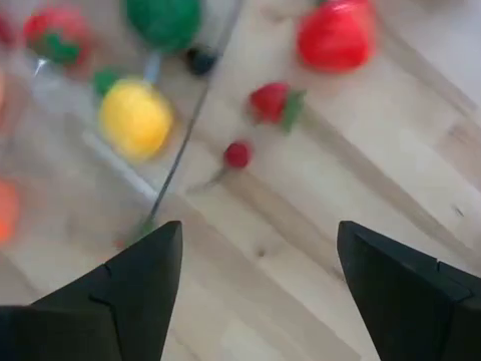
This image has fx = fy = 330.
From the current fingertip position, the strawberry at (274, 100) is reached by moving 1.7 cm right, 2.4 cm up and 16.5 cm forward.
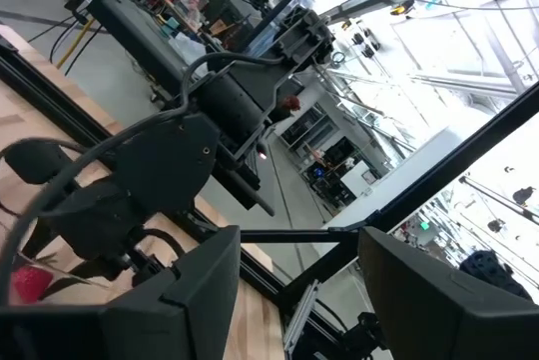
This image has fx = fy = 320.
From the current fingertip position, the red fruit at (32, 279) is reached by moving 23.5 cm left, 13.2 cm down and 15.4 cm forward.
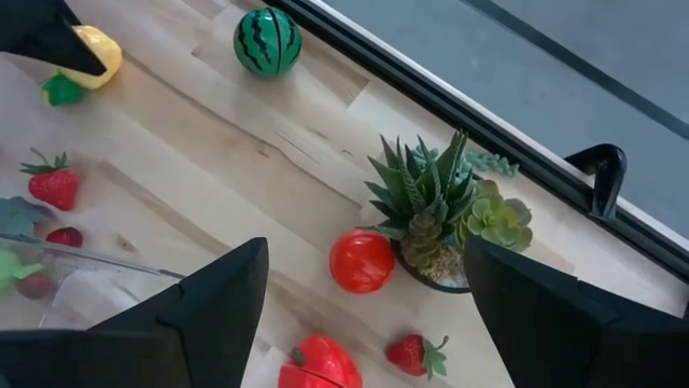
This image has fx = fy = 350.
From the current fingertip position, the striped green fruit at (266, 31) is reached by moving 7.8 cm left, 8.1 cm up and 23.9 cm forward.
